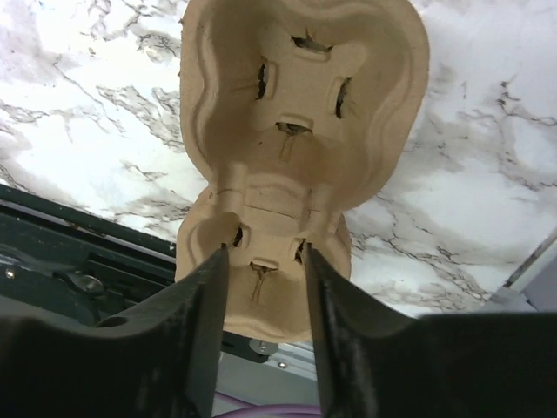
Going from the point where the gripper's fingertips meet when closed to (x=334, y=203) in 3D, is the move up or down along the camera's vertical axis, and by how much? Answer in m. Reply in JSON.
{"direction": "up", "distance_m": 0.023}

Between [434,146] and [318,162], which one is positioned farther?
[434,146]

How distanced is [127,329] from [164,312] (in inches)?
0.55

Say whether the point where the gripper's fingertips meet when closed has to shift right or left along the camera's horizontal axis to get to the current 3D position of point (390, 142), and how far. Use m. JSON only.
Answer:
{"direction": "right", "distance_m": 0.054}

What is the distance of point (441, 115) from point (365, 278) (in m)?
0.142

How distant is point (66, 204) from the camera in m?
0.296

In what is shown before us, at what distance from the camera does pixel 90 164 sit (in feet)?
0.884

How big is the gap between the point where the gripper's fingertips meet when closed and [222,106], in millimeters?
71

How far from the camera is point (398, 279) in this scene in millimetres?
282

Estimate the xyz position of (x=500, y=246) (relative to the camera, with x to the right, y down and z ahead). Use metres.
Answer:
(0.162, 0.027, 0.250)

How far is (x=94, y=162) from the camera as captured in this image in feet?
0.879

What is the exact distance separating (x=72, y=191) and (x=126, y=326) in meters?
0.265

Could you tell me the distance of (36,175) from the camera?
0.284 metres

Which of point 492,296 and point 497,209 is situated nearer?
point 497,209

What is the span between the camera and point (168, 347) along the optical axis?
2.61 inches

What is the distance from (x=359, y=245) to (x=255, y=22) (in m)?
0.177

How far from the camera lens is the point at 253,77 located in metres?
0.174

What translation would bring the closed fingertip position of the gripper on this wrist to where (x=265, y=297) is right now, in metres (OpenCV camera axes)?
(-0.004, 0.035, 0.068)

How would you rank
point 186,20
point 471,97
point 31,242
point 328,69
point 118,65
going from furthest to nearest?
point 31,242
point 118,65
point 471,97
point 328,69
point 186,20

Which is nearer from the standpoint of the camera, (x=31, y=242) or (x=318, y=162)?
(x=318, y=162)

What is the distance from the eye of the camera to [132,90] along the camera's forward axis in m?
0.232

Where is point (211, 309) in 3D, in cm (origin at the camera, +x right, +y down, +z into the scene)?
(-2.1, 3.0, 10.5)

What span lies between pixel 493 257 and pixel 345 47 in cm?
19.5

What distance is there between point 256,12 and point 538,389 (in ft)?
0.522

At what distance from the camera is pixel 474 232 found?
0.811 ft

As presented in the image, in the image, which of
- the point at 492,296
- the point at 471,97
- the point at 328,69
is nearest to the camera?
the point at 328,69

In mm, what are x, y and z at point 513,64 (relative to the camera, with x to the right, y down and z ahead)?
(129, -82, 188)
